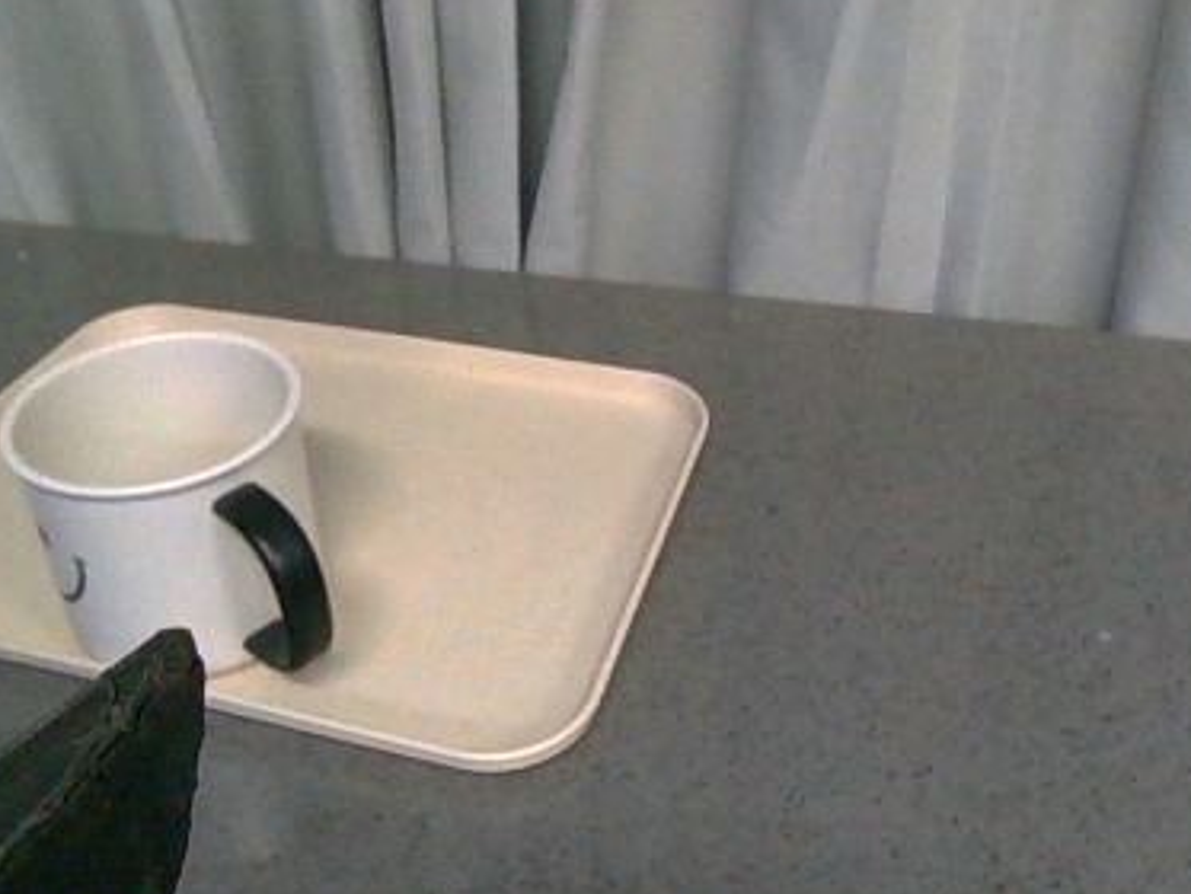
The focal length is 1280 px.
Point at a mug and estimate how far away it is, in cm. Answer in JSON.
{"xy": [154, 451], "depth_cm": 45.8}
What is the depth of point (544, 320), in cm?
64.5
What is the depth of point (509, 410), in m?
0.57
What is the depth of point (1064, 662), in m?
0.43
